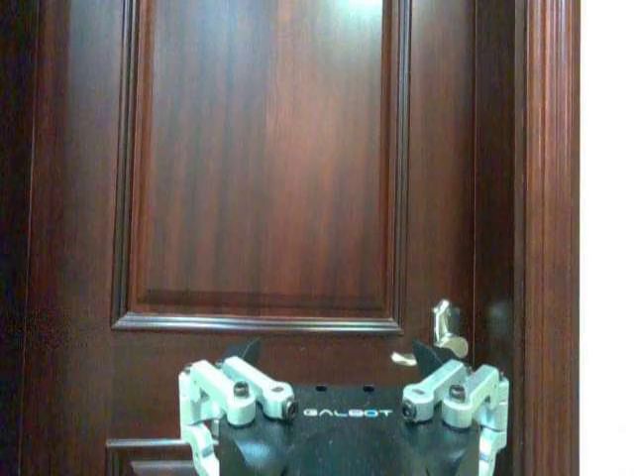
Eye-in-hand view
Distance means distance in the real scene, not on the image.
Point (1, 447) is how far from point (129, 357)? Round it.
6 inches.

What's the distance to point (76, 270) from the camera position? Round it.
18 inches.

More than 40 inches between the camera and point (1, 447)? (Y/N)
N.

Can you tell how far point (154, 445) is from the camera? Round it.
18 inches.

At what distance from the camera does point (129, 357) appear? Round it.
18 inches.

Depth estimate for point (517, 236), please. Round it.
16 inches.

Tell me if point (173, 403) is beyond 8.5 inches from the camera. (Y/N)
Y.

